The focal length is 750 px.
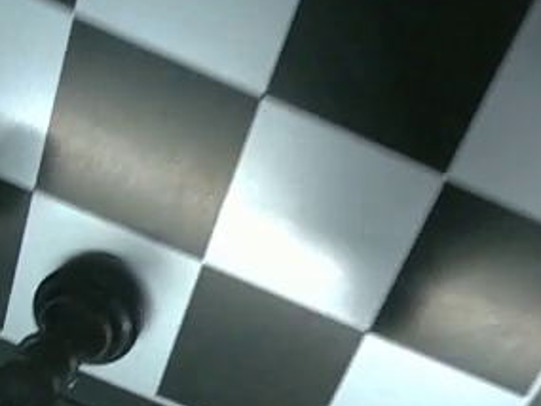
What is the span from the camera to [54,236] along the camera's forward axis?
0.450ft

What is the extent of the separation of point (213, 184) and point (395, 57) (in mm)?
36

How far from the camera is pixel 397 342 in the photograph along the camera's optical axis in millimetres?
130

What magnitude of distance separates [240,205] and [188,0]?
0.108ft

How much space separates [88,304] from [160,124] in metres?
0.034

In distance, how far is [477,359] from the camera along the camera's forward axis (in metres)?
0.128

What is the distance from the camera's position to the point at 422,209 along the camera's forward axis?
0.121 metres

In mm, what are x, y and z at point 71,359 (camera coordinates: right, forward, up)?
(-32, 123, -26)

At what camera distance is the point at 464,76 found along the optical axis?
0.369 ft

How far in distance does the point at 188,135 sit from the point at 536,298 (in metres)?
0.064

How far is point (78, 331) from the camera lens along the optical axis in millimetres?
129

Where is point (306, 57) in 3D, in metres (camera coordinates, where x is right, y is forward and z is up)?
(0.006, 0.117, 0.022)

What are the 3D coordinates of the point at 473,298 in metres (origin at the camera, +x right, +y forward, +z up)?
(0.035, 0.124, -0.016)

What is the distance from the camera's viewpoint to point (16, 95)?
12.9 cm

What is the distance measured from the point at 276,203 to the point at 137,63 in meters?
0.031

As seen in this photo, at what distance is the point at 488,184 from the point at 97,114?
0.064m

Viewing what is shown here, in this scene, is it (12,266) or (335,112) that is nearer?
(335,112)

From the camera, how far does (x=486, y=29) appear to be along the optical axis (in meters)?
0.109

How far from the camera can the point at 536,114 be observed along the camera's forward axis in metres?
0.112
